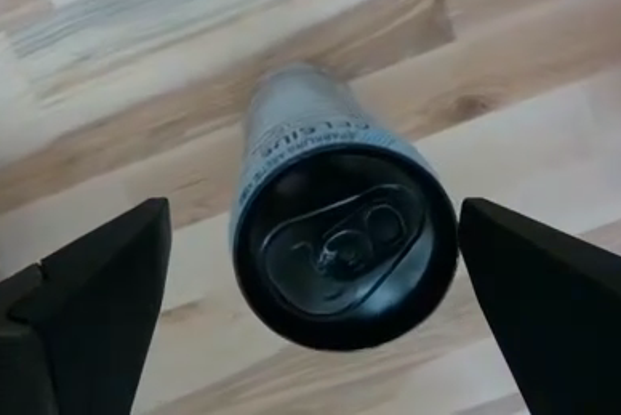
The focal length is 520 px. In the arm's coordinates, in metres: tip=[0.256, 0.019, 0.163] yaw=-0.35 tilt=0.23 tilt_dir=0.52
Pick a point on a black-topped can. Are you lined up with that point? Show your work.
Black-topped can: at (344, 215)
Where the gripper would land: (313, 218)
Gap right in the image: about 0.006 m
Gap up in the image: about 0.001 m
Image right, in the arm's axes = (cos(yaw), sin(yaw)) = (cos(-0.35), sin(-0.35)) = (0.939, -0.343)
Image up, in the arm's axes = (-sin(yaw), cos(yaw)) = (0.343, 0.939)
Move = gap right * image right + gap up * image up = 0.006 * (0.939, -0.343) + 0.001 * (0.343, 0.939) = (0.006, -0.001) m
Target = tip + move = (0.256, 0.019) + (0.006, -0.001) = (0.262, 0.018) m
Length of the move = sqrt(0.006^2 + (-0.001)^2) = 0.006 m
Lined up (within 0.02 m)? 0.006 < 0.02, so yes
